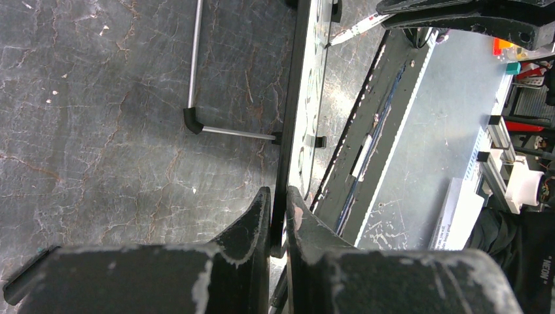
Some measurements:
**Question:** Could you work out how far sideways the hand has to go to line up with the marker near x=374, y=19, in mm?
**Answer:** right by 87 mm

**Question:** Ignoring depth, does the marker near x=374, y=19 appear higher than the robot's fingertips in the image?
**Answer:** yes

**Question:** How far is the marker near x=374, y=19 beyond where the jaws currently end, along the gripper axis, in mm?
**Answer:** 178 mm

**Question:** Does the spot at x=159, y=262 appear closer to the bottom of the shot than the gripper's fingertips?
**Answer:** yes

